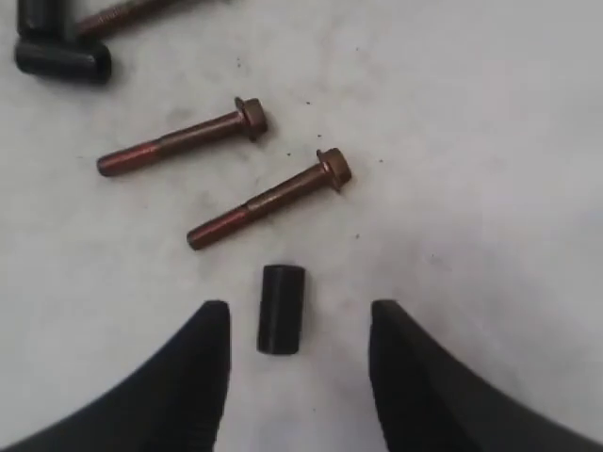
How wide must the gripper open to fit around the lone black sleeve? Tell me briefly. About 18 mm.
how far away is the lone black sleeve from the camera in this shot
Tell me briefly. I'd estimate 189 mm.
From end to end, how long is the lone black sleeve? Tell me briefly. I'd guess 36 mm.
